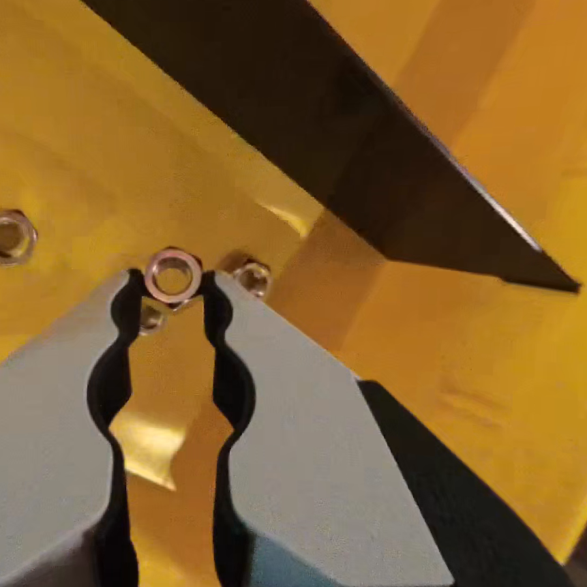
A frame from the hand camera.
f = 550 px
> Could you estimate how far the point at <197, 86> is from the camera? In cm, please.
Approximately 17.9 cm.
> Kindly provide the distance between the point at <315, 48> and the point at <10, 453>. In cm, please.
My estimate is 11.0 cm.
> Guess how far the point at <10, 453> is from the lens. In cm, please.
That's 7.3 cm.
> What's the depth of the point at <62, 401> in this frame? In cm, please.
It's roughly 8.4 cm from the lens.
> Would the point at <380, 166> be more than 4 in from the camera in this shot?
Yep
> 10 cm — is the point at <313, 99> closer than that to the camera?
Nope
